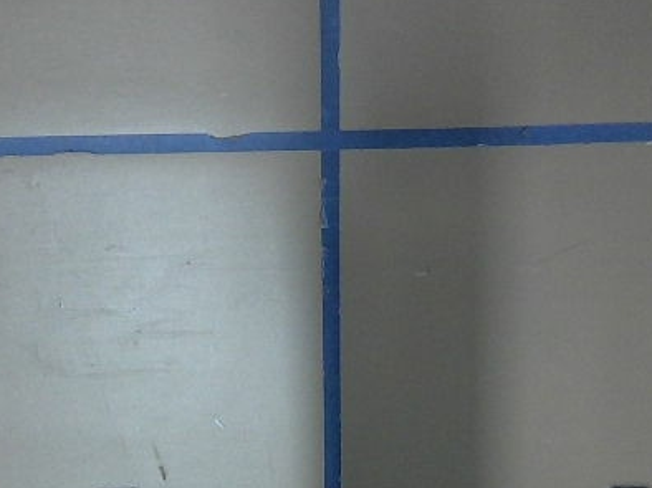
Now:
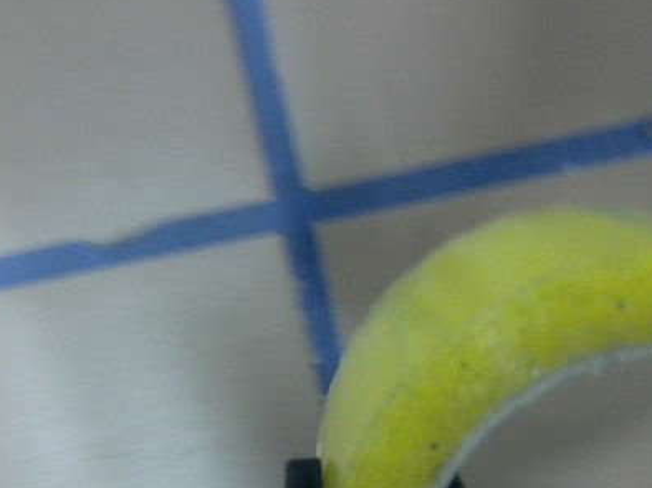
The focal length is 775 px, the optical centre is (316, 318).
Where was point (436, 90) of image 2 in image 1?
[417, 88]
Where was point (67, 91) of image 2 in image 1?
[217, 48]
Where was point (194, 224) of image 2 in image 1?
[271, 136]
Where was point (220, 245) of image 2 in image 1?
[283, 151]
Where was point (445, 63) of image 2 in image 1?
[425, 75]
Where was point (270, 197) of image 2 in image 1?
[316, 129]
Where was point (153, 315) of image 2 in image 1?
[236, 184]
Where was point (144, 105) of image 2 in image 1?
[258, 64]
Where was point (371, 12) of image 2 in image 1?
[391, 39]
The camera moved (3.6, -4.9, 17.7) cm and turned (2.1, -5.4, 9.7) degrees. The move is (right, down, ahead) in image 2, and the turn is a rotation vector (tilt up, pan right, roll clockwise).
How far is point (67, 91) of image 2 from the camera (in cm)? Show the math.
Same point in image 1: (217, 48)
Lens distortion: small
Corrected for the turn = (217, 48) rotated by (-2.1, 5.4, -9.7) degrees = (250, 96)
Parallax in x = 250 − 67 = 183 px
Pixels from centre = 250 − 316 = -66 px
Depth = (focal length × move right − pixels from centre × move ahead) ÷ parallax = (775 × 3.6 − (-66) × 17.7) ÷ 183 = (2790 − (-1168.2)) ÷ 183 = 3958.2 ÷ 183 = 21.6 cm
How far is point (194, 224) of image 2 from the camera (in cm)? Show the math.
Same point in image 1: (271, 136)
Lens distortion: small
Corrected for the turn = (271, 136) rotated by (-2.1, 5.4, -9.7) degrees = (317, 170)
Parallax in x = 317 − 194 = 123 px
Pixels from centre = 317 − 316 = 1 px
Depth = (focal length × move right − pixels from centre × move ahead) ÷ parallax = (775 × 3.6 − 1 × 17.7) ÷ 123 = (2790 − 17.7) ÷ 123 = 2772.3 ÷ 123 = 22.5 cm
